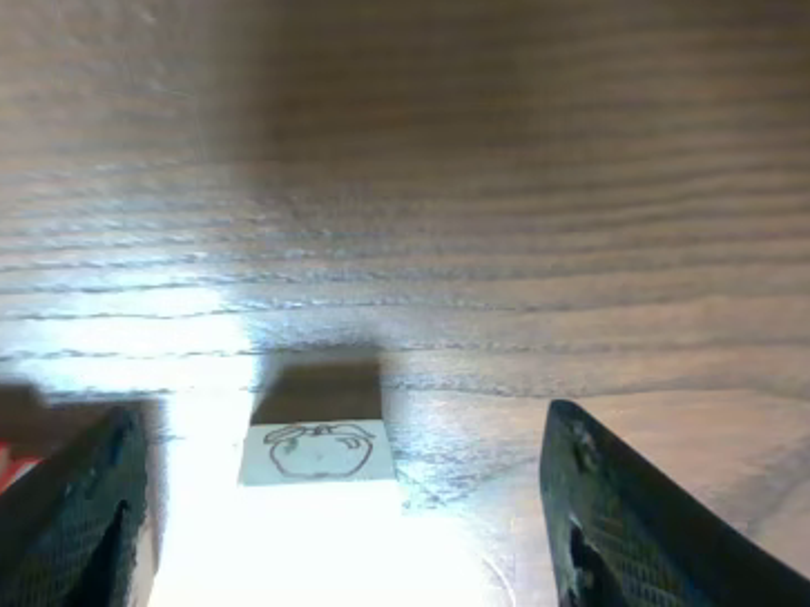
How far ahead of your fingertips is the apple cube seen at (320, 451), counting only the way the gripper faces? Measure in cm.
4.0 cm ahead.

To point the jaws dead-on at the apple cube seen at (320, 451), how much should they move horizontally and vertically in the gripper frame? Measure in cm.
You'd move 0.2 cm left and 3.5 cm down.

